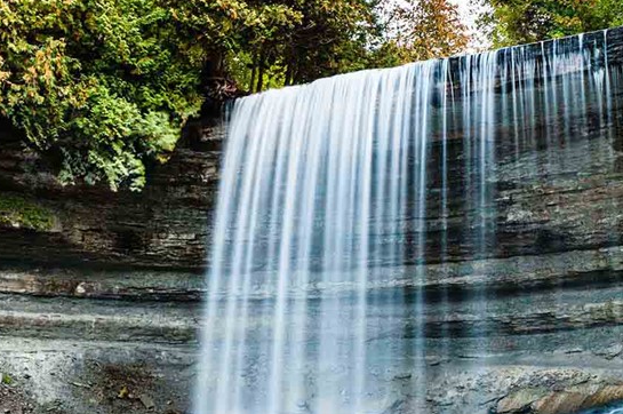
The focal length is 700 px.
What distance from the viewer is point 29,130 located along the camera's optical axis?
48.3 ft

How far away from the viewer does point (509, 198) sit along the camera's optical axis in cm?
1477

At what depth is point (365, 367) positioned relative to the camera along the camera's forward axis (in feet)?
51.5

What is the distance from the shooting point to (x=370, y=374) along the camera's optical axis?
51.2 ft

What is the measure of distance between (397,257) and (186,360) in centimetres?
547

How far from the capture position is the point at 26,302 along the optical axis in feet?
51.2

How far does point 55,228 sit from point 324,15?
933 cm

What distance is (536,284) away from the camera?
14460 mm

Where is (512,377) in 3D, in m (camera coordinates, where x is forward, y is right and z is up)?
(14.03, 4.14, -3.52)

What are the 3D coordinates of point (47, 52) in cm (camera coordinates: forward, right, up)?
(1457, -513, 301)

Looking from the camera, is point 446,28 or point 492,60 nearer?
point 492,60

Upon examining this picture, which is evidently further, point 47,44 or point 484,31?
point 484,31

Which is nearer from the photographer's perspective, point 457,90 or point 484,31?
point 457,90

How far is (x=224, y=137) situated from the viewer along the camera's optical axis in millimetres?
17044

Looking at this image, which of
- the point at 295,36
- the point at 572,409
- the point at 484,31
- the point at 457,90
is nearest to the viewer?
the point at 572,409

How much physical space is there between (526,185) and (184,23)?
29.4ft

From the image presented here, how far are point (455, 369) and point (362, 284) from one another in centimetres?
280

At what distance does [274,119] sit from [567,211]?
7062mm

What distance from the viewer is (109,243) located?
16.4 metres

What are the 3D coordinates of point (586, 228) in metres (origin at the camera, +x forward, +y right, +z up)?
(13.97, 5.64, -0.43)

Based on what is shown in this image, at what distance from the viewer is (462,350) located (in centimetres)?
1509

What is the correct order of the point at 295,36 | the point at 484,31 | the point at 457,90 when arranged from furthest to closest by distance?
1. the point at 484,31
2. the point at 295,36
3. the point at 457,90

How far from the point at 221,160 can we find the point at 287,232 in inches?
93.1
